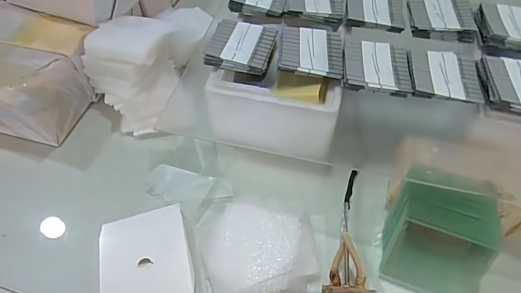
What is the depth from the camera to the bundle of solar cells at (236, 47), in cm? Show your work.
Opposite edges: (209, 41), (272, 52)
True size across the line of sight ≈ 8.4 cm
Size in pixels = √((272 − 209)² + (52 − 41)²) = 64 px
Focal length ≈ 370 px
Distance = focal length × true size ÷ size in pixels = 370 × 8.4 ÷ 64 = 48.6 cm
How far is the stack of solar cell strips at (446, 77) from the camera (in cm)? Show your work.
Opposite edges: (408, 53), (483, 102)
True size across the line of sight ≈ 11.0 cm
Size in pixels = √((483 − 408)² + (102 − 53)²) = 90 px
Distance = focal length × true size ÷ size in pixels = 370 × 11.0 ÷ 90 = 45.2 cm
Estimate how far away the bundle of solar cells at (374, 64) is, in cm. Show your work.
Opposite edges: (344, 67), (409, 67)
True size across the line of sight ≈ 8.1 cm
Size in pixels = 409 − 344 = 65 px
Distance = focal length × true size ÷ size in pixels = 370 × 8.1 ÷ 65 = 46.1 cm
